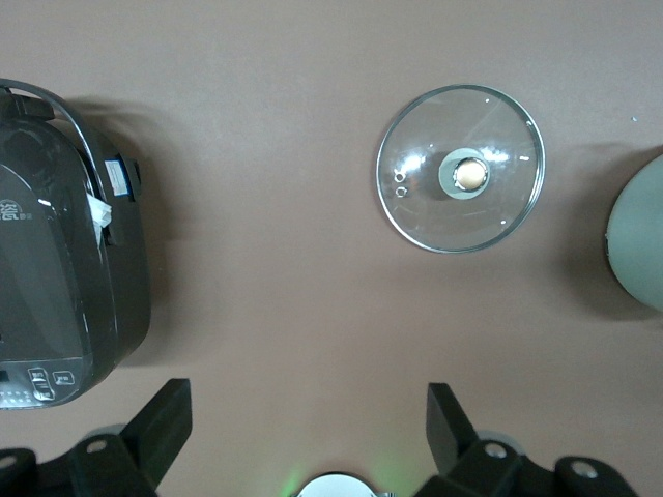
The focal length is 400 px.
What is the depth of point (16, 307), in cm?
44.0
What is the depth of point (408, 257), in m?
0.614
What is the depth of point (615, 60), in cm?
54.7
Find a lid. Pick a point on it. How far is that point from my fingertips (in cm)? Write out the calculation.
Where the fingertips would meet: pixel (309, 404), depth ≈ 16.4 cm
Lid: pixel (461, 157), depth ≈ 53.4 cm
Forward = object depth - fingertip depth = 53.4 - 16.4 = 37.0 cm
Right of the fingertips ≈ 17.9 cm
Down from the fingertips ≈ -18.9 cm
Distance = √(forward² + right² + down²) = √(37.0² + 17.9² + (-18.9)²) = 45.2 cm
